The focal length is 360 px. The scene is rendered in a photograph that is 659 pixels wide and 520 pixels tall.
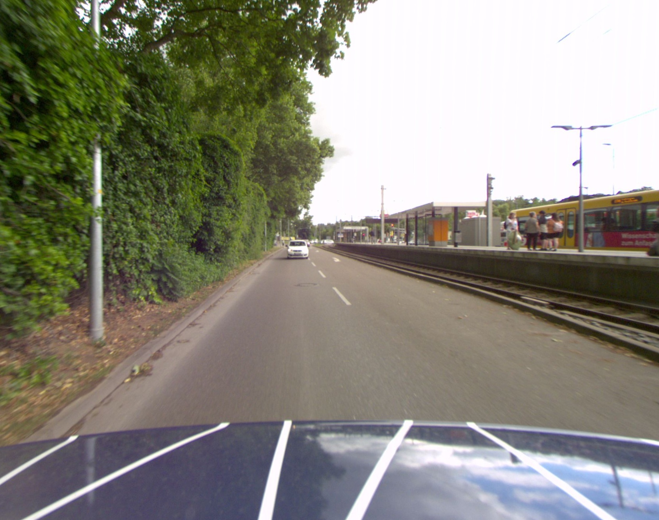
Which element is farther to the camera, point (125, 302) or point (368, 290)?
point (368, 290)

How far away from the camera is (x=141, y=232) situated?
20.4 ft

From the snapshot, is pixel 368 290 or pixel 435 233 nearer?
pixel 368 290

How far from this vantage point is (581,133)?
12.4m

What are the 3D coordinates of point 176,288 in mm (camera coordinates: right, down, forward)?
(-3179, 591, 7027)

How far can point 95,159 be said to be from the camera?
4.31 m

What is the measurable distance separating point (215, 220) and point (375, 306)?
5.93 metres

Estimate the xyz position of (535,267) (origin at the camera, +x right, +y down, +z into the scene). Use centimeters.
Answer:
(692, 22, 1320)

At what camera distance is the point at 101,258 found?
15.7 feet

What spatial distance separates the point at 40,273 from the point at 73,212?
1200mm

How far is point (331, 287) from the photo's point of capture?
12245mm

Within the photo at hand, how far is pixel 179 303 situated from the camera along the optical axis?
24.7ft

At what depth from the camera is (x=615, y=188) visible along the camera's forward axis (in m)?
34.4

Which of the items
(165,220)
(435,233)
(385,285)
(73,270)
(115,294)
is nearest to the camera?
(73,270)

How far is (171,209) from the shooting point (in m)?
7.55

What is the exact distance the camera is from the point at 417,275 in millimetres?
16175

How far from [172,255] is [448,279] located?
11.7m

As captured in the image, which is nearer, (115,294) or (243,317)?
(115,294)

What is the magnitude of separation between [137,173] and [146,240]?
4.24 ft

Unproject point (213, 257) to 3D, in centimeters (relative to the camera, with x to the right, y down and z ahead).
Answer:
(-419, -10, 1230)

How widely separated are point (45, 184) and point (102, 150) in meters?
1.40

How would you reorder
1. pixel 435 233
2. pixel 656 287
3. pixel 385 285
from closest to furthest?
pixel 656 287
pixel 385 285
pixel 435 233

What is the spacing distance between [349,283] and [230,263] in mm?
4700
